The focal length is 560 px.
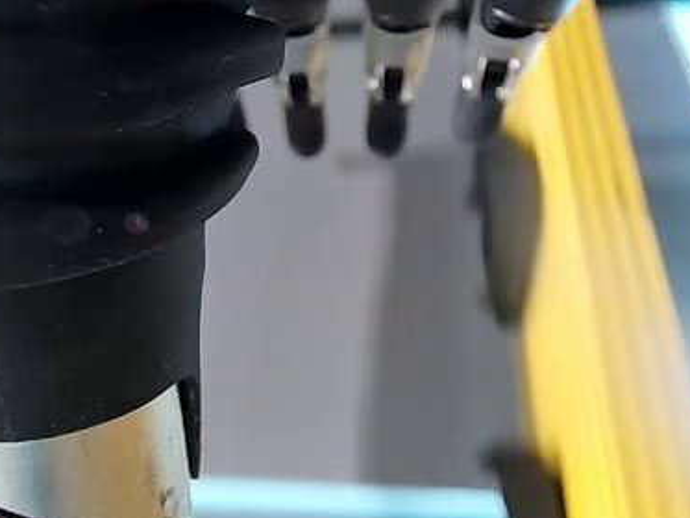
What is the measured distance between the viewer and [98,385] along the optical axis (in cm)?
7.9

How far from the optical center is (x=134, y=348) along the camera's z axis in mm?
79

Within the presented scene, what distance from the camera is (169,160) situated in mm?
66

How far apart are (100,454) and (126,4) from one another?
6.6 centimetres

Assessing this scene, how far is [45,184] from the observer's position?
0.059m

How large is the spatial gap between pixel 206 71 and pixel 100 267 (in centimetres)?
2.6

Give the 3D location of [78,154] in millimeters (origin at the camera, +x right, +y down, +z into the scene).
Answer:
(-29, -11, 58)

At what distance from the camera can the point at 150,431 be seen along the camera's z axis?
9.0 centimetres

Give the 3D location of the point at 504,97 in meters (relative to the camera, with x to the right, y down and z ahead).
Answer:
(0.048, -0.049, 0.169)

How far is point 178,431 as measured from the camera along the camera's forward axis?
0.094 metres

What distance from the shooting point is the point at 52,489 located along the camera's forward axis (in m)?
0.086

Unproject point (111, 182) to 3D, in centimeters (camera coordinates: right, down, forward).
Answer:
(-2.7, -0.9, 6.2)

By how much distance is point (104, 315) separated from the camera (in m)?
0.073

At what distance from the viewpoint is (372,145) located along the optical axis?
0.211 metres

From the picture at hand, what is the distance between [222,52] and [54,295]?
0.036m
